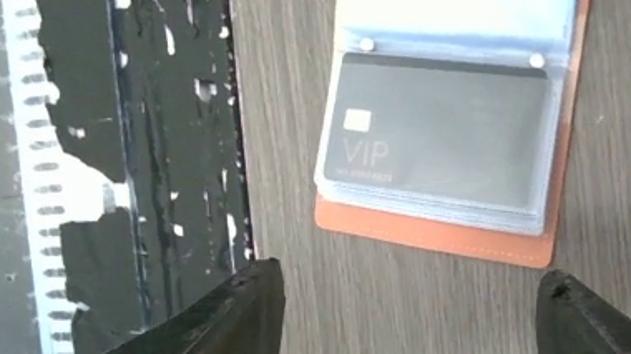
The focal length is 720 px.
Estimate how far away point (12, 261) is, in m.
0.367
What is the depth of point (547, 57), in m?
0.276
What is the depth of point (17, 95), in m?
0.358
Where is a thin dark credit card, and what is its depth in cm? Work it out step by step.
Position in the image: (437, 137)
Endpoints: (332, 120), (548, 140)
Apparent span = sqrt((548 - 332)**2 + (140 - 120)**2) = 217 px
True span ~ 8.8 cm
Distance = focal length * true span / apparent span = 720 * 8.8 / 217 = 29.2 cm
